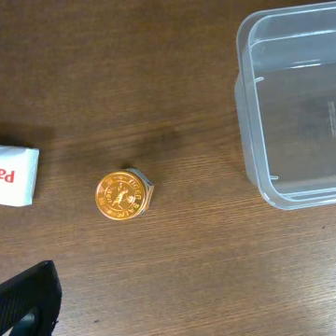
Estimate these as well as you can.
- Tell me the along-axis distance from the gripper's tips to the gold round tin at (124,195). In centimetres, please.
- Still 13.2 cm.
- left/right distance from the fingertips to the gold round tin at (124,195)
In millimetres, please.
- My estimate is 66 mm left.
